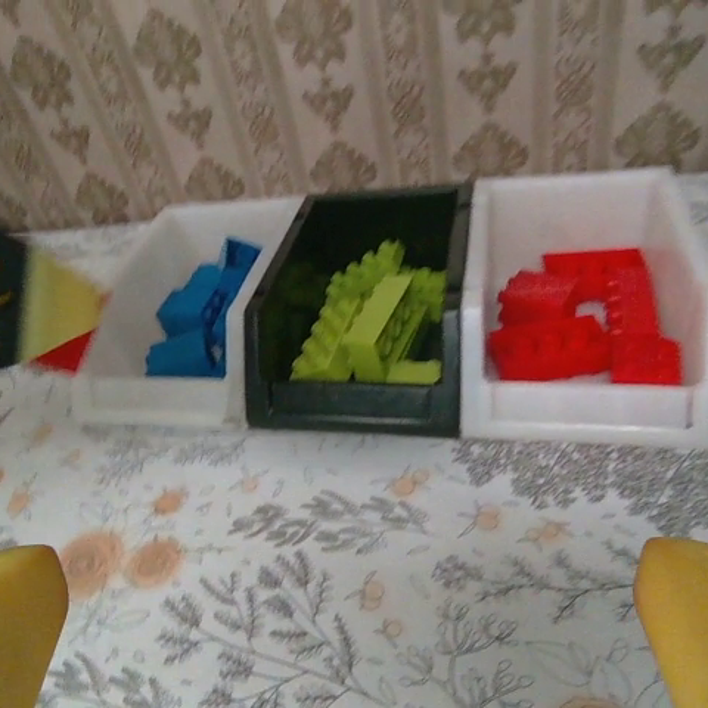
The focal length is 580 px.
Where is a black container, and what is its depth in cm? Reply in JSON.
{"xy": [337, 227], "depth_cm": 42.6}
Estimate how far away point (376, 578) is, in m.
0.28
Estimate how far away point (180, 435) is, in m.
0.38
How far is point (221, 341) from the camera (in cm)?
39.9
